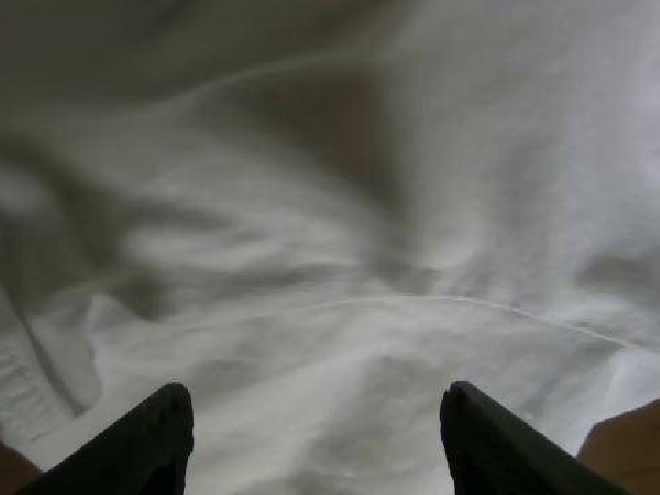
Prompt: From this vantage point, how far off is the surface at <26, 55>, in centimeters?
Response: 7.2

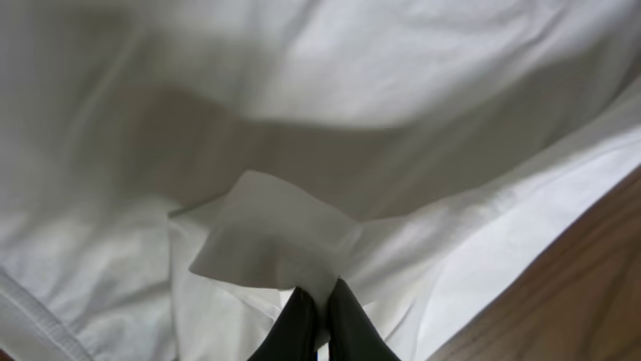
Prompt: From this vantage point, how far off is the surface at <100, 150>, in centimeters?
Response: 16.4

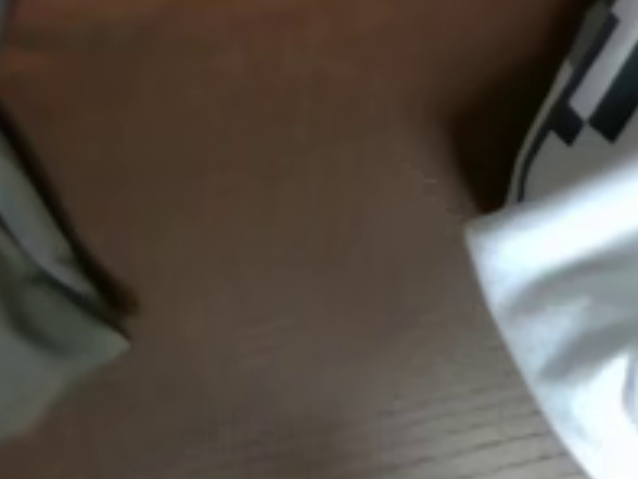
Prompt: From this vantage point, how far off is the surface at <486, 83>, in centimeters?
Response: 31.3

